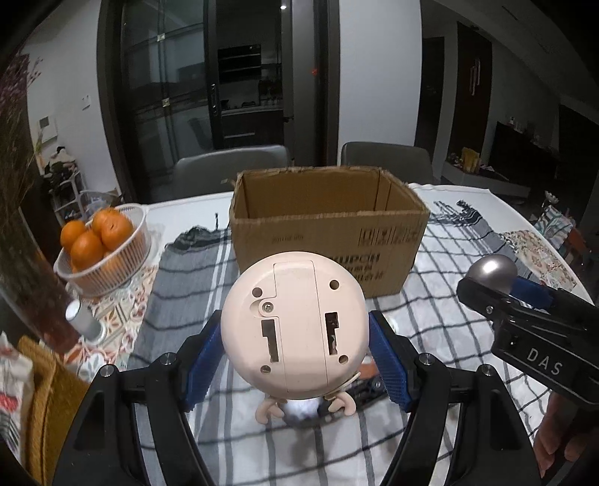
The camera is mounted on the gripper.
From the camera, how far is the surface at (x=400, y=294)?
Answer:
13.0 inches
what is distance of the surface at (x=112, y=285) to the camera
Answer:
13.0 inches
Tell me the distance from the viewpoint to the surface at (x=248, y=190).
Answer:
13.4 inches
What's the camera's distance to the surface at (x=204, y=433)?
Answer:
7.0 inches
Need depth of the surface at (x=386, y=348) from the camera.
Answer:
3.1 inches
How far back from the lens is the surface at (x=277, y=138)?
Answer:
116.8 inches
